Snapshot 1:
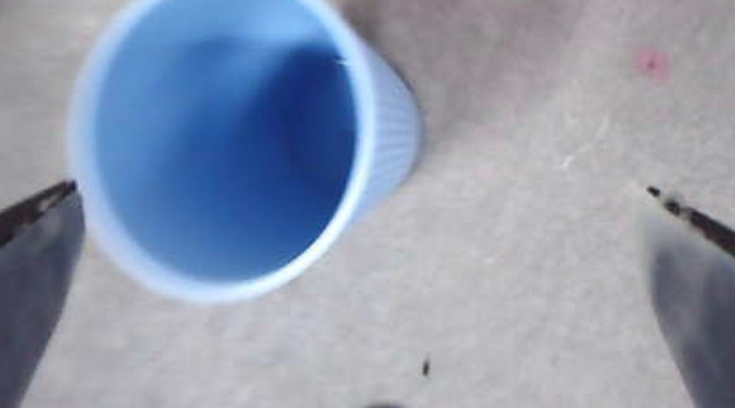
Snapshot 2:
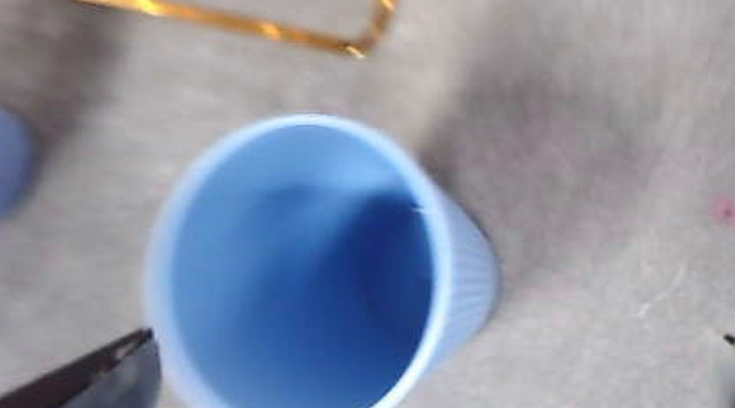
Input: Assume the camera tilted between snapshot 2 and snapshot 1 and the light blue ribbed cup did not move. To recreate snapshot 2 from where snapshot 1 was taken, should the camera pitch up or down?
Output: up
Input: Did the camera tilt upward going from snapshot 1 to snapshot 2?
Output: yes
